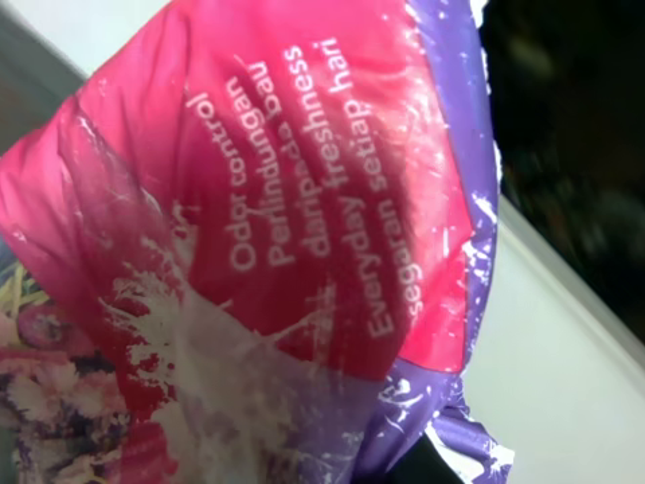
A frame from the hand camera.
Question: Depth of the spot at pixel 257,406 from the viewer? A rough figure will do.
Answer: Somewhere near 63 millimetres.

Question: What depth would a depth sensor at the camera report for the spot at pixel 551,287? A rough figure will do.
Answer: Roughly 535 millimetres.

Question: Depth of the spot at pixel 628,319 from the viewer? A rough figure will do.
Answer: That's 614 millimetres.

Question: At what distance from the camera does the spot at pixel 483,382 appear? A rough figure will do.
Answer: Roughly 623 millimetres.

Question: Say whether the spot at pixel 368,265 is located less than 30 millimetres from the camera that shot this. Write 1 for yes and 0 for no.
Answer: 0

